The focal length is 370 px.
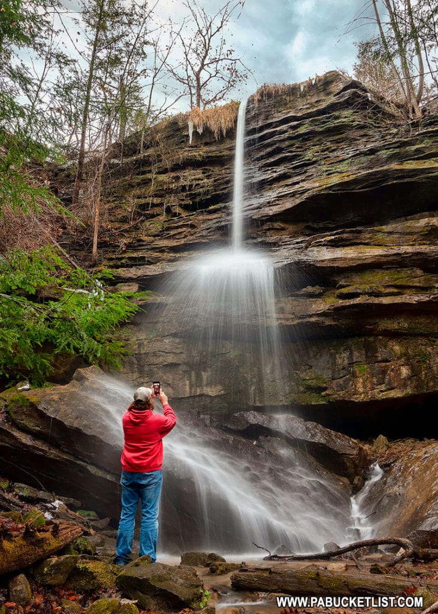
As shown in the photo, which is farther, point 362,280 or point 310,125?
point 310,125

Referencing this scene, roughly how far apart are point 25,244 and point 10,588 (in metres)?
8.92

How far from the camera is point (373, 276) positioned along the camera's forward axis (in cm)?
896

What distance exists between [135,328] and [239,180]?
23.2ft

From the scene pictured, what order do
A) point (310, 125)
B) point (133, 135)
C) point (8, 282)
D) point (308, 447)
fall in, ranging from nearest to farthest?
point (8, 282) < point (308, 447) < point (310, 125) < point (133, 135)

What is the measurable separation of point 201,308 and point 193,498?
502 centimetres

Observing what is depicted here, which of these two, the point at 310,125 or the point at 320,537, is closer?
the point at 320,537

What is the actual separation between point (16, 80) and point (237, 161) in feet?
29.5

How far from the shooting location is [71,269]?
8.52 m

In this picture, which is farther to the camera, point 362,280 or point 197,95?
point 197,95

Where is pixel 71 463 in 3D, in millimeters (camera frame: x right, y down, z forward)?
(-2435, 2578, 6059)

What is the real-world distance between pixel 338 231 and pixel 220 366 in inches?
191

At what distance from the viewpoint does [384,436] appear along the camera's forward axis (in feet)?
28.9

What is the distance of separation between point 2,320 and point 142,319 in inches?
213

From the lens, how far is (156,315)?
10.2m

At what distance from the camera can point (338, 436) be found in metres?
7.67

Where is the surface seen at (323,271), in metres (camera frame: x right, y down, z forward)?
(2.63, -0.88, 9.23)

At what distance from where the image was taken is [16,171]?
17.2ft

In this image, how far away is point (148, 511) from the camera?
13.0 feet

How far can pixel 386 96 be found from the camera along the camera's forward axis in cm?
1383

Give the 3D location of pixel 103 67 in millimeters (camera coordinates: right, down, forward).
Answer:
(-4447, -9253, 14234)

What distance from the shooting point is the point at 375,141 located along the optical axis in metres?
11.4

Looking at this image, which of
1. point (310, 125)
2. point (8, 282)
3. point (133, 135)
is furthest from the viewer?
point (133, 135)
